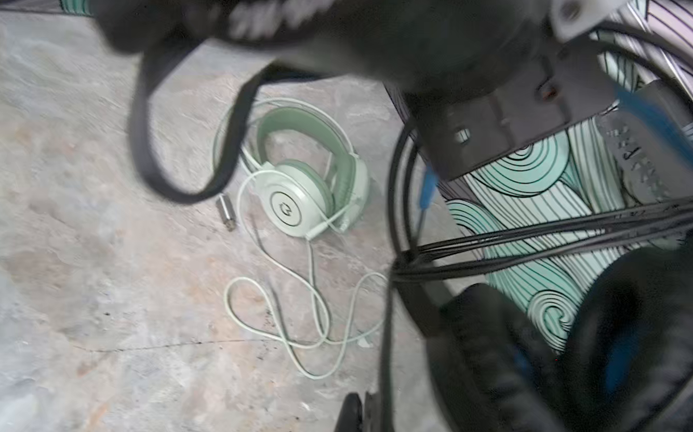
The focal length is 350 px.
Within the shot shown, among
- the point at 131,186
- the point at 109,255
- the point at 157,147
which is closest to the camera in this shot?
the point at 109,255

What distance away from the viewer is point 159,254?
43.4 cm

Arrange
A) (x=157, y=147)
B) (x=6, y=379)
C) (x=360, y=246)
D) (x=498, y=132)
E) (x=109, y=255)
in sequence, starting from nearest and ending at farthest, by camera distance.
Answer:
(x=498, y=132) → (x=6, y=379) → (x=109, y=255) → (x=157, y=147) → (x=360, y=246)

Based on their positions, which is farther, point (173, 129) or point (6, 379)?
point (173, 129)

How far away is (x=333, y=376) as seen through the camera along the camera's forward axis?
0.472m

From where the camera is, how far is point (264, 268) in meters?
0.486

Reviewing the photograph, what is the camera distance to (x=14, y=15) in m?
0.467

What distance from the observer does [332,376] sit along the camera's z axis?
47.1 centimetres

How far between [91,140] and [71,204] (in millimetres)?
84

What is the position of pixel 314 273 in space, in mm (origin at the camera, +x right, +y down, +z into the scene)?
(-45, 78, 518)

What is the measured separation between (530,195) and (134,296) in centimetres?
61.1

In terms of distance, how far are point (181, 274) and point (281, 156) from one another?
0.750ft

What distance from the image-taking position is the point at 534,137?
12.5cm

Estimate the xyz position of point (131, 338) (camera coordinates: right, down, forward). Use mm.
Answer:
(-230, 124, 389)

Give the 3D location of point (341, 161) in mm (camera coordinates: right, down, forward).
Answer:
(-5, -75, 514)

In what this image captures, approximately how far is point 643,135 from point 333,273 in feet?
1.329

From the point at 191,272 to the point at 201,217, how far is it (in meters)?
0.072

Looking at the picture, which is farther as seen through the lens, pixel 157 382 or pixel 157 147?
pixel 157 147

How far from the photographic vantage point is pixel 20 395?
1.102ft

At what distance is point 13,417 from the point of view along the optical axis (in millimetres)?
328

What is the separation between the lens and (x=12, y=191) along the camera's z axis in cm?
39.3

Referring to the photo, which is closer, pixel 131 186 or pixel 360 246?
pixel 131 186
